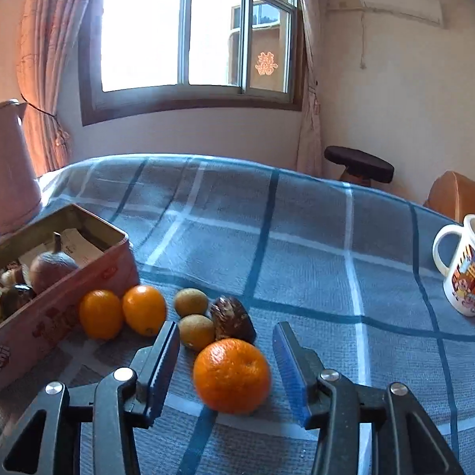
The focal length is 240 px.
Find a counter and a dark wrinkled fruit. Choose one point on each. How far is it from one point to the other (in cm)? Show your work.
Counter: at (301, 236), depth ≈ 27.9 cm
Dark wrinkled fruit: at (231, 318), depth ≈ 15.5 cm
Gap in the image plane ≈ 11.1 cm
Depth gap = 27.9 − 15.5 = 12.4 cm
Straight-line distance = √(gap in the image plane² + depth gap²) = √(11.1² + 12.4²) = 16.6 cm
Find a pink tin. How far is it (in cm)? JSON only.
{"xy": [34, 339], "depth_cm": 14.1}
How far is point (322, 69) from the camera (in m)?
1.62
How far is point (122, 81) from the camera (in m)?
0.92
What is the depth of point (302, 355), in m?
0.09
